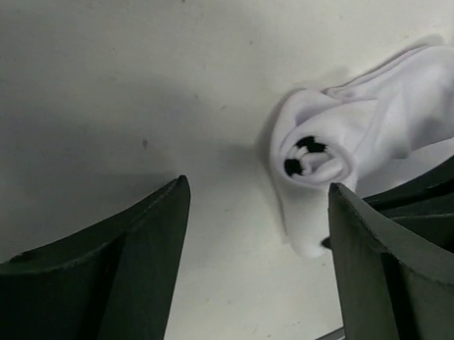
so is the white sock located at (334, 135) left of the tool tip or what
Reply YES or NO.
NO
